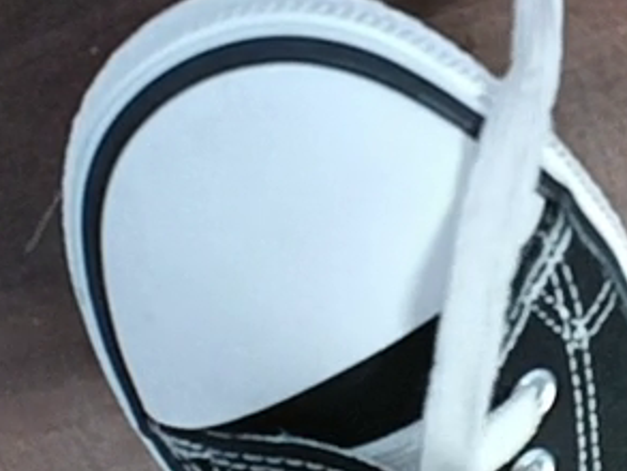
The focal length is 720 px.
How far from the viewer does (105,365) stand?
10.9 cm

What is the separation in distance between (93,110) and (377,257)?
45mm

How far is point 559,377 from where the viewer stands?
0.110 metres

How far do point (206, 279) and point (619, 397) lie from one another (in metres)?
0.072

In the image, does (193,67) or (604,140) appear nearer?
(193,67)

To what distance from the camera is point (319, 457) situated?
0.102m

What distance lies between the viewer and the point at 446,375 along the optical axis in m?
0.098

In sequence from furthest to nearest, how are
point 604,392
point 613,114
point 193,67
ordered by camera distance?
point 613,114
point 604,392
point 193,67

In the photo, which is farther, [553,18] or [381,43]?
[553,18]

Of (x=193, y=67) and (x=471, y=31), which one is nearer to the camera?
(x=193, y=67)

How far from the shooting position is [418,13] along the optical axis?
129 mm

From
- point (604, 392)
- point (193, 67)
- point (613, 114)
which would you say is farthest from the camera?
point (613, 114)

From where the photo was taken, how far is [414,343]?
0.325 feet

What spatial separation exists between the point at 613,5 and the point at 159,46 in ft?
0.298

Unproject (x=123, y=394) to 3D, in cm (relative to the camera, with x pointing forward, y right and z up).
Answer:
(10.8, -3.0, -2.5)

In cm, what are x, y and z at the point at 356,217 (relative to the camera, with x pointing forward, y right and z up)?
(9.6, 0.6, 0.2)

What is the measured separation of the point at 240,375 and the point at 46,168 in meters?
0.061

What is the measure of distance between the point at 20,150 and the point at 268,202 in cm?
6.3

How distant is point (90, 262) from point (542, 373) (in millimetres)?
70

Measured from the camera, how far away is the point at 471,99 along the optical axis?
0.101 m

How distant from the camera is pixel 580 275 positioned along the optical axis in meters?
0.108

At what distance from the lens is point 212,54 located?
0.092 meters

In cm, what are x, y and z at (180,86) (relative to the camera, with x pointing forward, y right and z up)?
(9.2, -1.8, 1.9)
